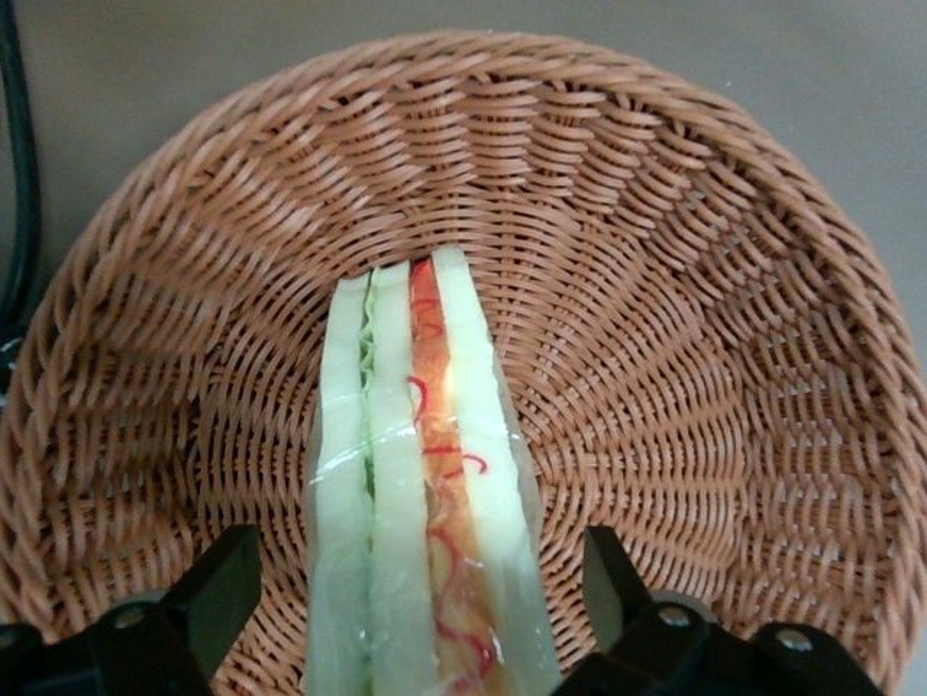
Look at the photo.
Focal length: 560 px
In the wrist camera image, the vertical offset of the round wicker basket at [695, 290] from the gripper's pointing line is 0.067 meters up.
Measured along the approach axis, the fingertips are short of the round wicker basket at [695, 290] by 0.068 meters.
Taken left-right from the claw, the round wicker basket at [695, 290] is located 0.102 meters to the right.
